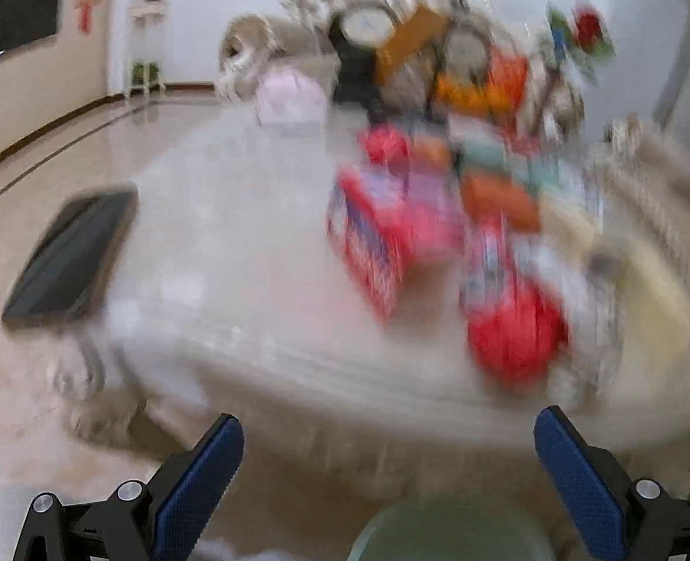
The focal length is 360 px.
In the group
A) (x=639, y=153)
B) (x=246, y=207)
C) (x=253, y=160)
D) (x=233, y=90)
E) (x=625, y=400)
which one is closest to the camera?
(x=625, y=400)

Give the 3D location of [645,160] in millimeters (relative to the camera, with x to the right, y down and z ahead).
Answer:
(1248, -567, 1070)

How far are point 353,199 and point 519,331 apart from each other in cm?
13.7

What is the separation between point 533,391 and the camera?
0.596 feet

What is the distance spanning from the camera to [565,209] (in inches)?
11.68

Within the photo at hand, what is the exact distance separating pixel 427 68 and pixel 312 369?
1.018 metres

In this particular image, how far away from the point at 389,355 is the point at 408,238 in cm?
6.5

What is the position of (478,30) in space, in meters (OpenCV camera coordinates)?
(0.691, -1.445, 1.566)

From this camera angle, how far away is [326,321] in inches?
8.07

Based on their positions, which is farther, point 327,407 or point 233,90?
point 233,90

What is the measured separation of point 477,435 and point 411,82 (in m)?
1.004

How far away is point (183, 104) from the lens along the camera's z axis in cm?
277.4

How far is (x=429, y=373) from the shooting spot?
184 millimetres

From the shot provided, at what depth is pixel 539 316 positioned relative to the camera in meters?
0.169

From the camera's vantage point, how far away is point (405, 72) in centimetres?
92.9

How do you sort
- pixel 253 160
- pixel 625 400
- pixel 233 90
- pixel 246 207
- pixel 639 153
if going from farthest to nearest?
pixel 233 90 > pixel 639 153 > pixel 253 160 > pixel 246 207 > pixel 625 400

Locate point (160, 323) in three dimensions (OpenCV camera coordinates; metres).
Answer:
(-0.110, 0.023, 0.193)

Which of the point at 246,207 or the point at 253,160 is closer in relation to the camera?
the point at 246,207

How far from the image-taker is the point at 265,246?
0.255 meters

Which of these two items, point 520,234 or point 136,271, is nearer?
point 136,271

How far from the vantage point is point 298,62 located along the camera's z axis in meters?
1.578

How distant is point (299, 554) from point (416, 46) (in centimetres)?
113.0

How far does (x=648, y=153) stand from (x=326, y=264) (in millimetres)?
1613
